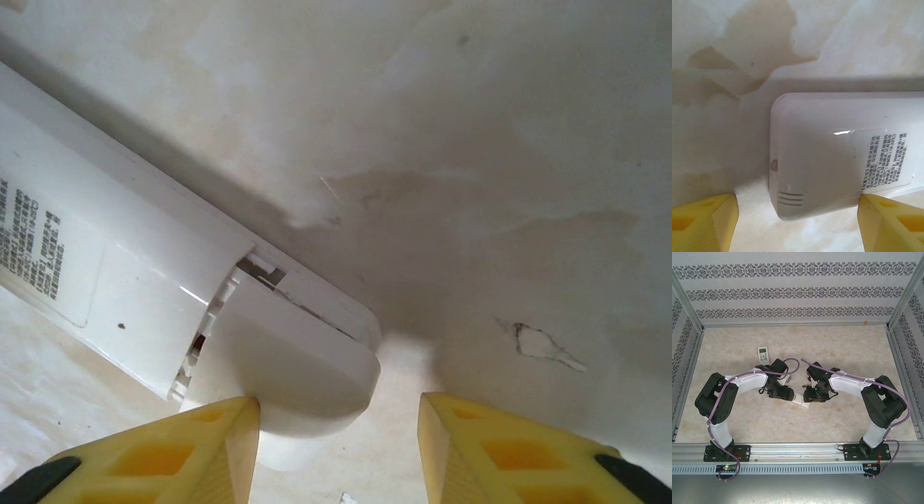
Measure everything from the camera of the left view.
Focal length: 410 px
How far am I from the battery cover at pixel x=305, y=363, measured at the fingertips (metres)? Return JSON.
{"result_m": 0.017}

